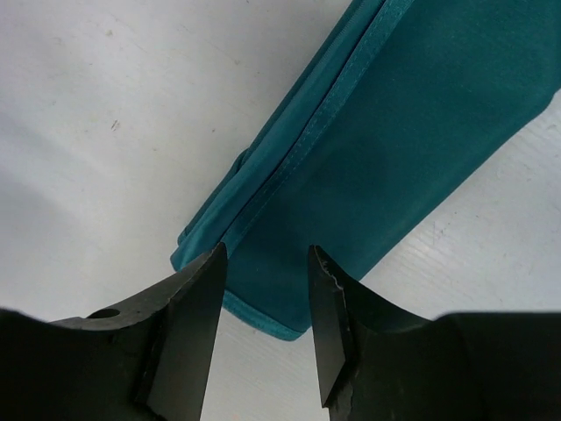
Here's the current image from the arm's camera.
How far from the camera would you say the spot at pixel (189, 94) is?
The depth is 16.8 centimetres.
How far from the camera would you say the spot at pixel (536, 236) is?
The depth is 15.3 centimetres.
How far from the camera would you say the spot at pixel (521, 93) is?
The depth is 12.8 centimetres.
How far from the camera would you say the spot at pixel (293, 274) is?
The depth is 17.7 centimetres.
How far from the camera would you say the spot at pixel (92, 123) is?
The depth is 18.8 centimetres.
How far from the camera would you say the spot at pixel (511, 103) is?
The depth is 13.1 centimetres.
